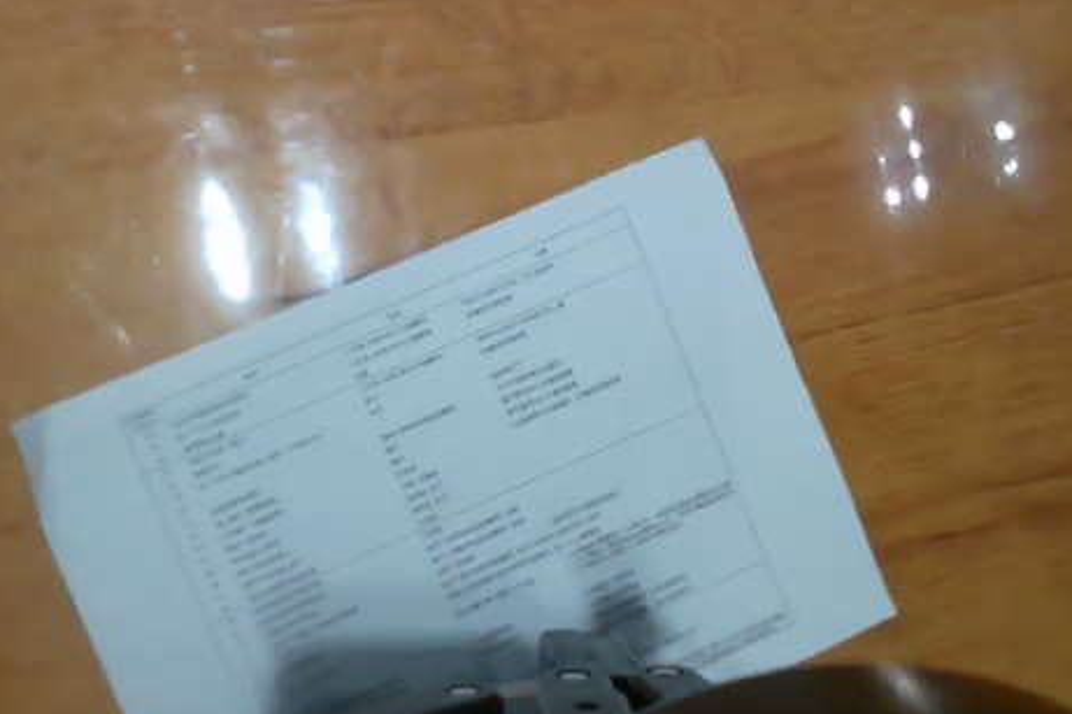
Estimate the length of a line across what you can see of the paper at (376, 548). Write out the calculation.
Physical size: about 29.9 cm
Opposite edges: (102, 659), (799, 379)
Apparent size = sqrt((799 - 102)^2 + (659 - 379)^2) = 751 px
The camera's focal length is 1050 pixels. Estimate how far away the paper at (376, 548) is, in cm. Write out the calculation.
Distance = focal length * physical size / apparent size = 1050 * 29.9 / 751 = 41.8 cm
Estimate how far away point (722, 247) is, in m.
0.428
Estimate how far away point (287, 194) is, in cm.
40.9
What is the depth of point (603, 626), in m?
0.424
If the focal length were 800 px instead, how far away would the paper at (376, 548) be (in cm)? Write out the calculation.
Distance = focal length * physical size / apparent size = 800 * 29.9 / 751 = 31.9 cm
